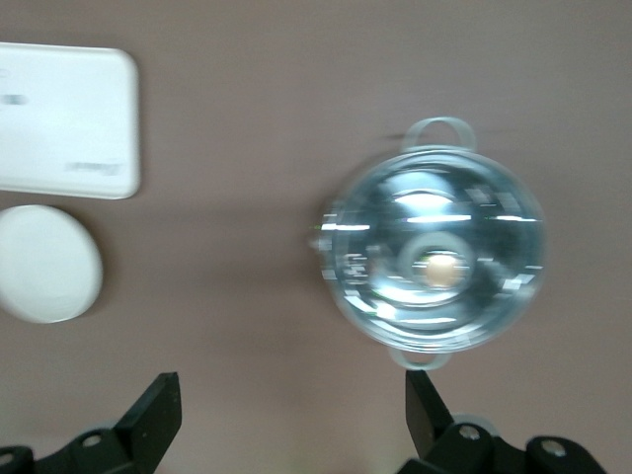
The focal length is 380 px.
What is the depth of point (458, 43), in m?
0.511
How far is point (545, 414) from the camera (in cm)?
60.7
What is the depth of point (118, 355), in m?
0.674
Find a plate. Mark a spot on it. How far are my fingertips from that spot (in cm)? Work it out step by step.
Where the fingertips would meet: at (293, 377), depth ~ 16.4 cm
Plate: at (44, 263), depth ~ 64.4 cm
Ahead = object depth - fingertip depth = 64.4 - 16.4 = 48.0 cm
Right of the fingertips ~ -45.5 cm
Down from the fingertips ~ -1.8 cm
Straight-line distance = sqrt(ahead**2 + right**2 + down**2) = sqrt(48.0**2 + (-45.5)**2 + (-1.8)**2) = 66.2 cm
